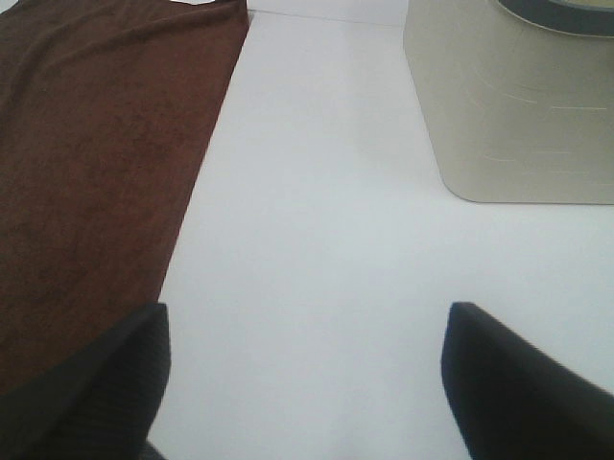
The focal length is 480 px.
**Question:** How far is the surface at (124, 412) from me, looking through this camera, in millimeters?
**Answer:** 93

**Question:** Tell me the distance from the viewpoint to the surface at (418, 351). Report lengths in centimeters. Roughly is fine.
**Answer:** 37

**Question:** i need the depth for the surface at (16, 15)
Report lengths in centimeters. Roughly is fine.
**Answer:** 64

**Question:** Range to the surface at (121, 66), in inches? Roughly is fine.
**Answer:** 23

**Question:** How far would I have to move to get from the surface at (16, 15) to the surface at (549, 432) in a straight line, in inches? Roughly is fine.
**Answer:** 30

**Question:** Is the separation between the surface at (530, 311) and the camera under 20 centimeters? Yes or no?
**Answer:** No.

